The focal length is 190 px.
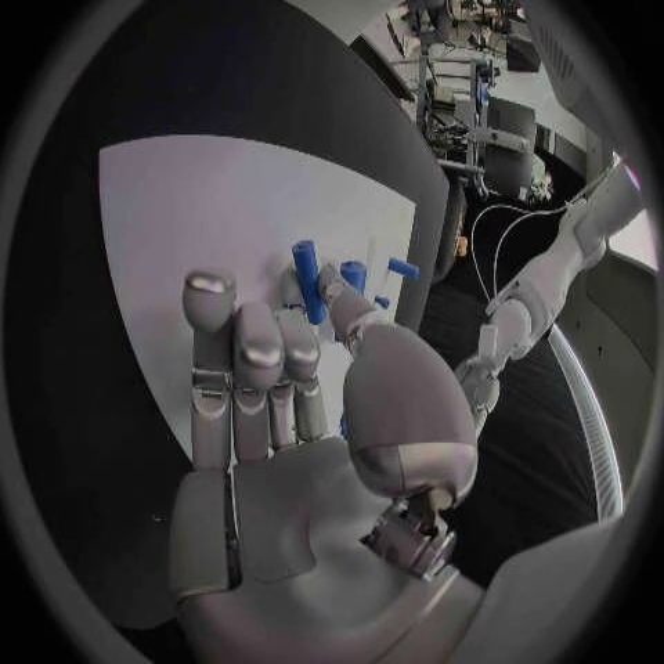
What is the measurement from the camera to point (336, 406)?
11.09 inches

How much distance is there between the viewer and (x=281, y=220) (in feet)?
0.38

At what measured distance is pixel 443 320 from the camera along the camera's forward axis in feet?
5.63

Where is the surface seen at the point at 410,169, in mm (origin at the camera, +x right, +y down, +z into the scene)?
(132, -206, 235)

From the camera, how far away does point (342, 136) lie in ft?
0.42

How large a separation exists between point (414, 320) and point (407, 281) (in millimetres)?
235

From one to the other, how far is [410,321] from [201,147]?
56.6cm

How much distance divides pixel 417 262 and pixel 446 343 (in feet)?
4.44

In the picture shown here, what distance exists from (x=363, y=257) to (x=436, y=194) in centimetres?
37.3

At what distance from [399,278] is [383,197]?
0.15m

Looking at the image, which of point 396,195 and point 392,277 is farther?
point 392,277

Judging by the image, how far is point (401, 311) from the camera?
16.46 inches

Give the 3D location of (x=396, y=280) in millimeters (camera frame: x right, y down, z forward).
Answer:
(122, -72, 309)

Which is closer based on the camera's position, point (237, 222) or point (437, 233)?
point (237, 222)

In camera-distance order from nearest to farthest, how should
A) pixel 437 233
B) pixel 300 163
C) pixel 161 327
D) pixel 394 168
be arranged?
1. pixel 161 327
2. pixel 300 163
3. pixel 394 168
4. pixel 437 233

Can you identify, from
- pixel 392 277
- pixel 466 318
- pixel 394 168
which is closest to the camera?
pixel 394 168

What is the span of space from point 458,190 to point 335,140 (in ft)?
4.90

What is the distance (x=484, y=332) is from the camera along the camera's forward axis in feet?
0.84

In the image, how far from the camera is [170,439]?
9.8cm

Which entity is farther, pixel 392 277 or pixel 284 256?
pixel 392 277

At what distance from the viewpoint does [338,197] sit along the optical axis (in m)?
0.14

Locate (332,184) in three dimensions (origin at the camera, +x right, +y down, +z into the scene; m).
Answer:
(0.005, -0.097, 0.135)

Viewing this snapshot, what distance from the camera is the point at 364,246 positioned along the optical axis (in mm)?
194
